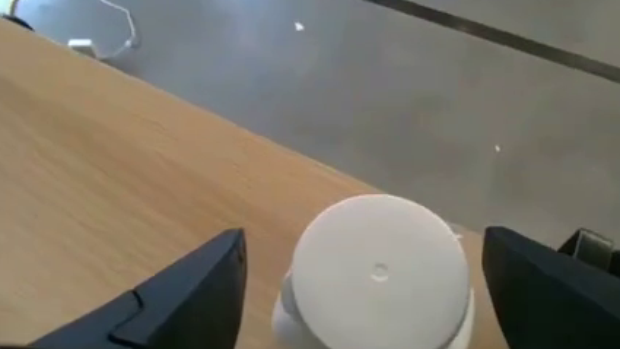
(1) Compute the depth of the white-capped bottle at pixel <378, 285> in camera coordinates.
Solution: 10cm.
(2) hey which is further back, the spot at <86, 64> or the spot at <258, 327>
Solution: The spot at <86, 64>.
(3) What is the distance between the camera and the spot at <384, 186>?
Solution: 133cm.
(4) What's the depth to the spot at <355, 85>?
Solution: 154cm.
